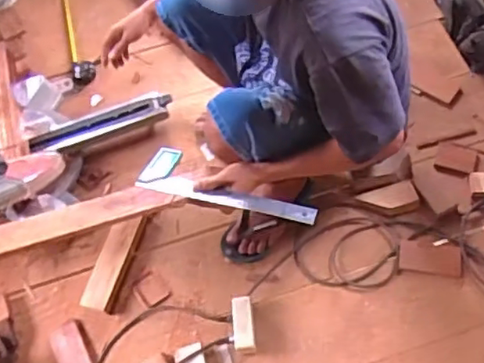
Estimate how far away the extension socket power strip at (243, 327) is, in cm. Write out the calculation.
Endpoints: (240, 296), (245, 352)
Actual size ≈ 11.8 cm
Apparent size = √((245 − 240)² + (352 − 296)²) = 56 px
Focal length ≈ 620 px
Depth = focal length × actual size ÷ apparent size = 620 × 11.8 ÷ 56 = 130.6 cm
